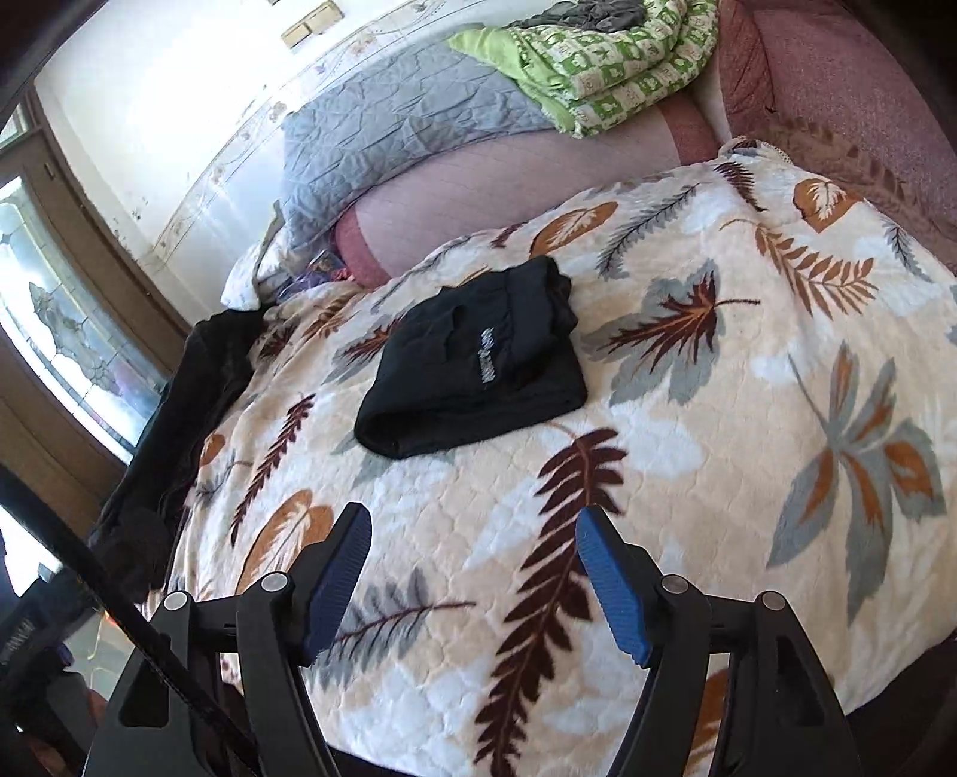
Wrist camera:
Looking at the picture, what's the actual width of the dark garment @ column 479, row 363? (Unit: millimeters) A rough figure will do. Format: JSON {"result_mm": 164}
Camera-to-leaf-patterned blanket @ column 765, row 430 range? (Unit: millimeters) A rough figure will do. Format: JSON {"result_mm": 161}
